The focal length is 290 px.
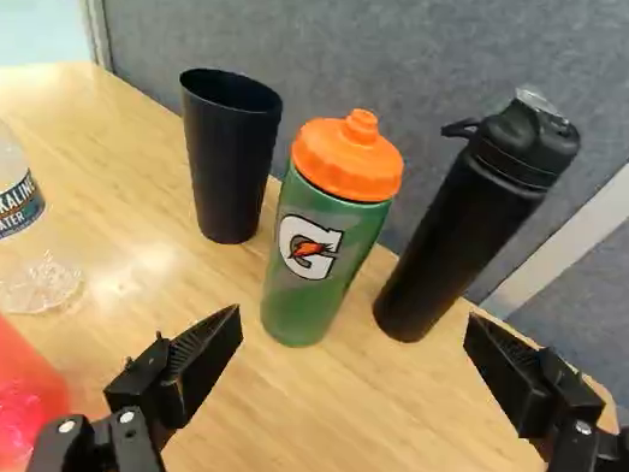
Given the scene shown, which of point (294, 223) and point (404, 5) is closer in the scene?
point (294, 223)

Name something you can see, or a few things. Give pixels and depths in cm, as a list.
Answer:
- black bottle [468,223]: 20.7 cm
- green bottle [320,235]: 18.1 cm

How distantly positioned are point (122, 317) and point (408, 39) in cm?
40.3

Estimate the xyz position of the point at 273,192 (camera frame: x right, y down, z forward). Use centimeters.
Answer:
(-6.2, -6.9, 47.0)

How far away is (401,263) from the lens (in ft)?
0.918

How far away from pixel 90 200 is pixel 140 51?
1.190 ft

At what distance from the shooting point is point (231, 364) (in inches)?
10.47

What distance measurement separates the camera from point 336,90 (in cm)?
39.5

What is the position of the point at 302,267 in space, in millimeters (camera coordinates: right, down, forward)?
(-8, 23, 206)

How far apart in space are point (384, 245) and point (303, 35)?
12.04 inches

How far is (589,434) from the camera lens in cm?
8.4

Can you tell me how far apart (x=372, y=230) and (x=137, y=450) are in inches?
5.87

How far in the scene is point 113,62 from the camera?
25.32 inches

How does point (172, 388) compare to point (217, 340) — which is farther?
point (217, 340)

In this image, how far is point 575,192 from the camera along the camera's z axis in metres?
0.282

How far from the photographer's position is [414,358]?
0.303 metres

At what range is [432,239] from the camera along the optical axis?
0.769 ft

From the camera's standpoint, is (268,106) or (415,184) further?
(415,184)
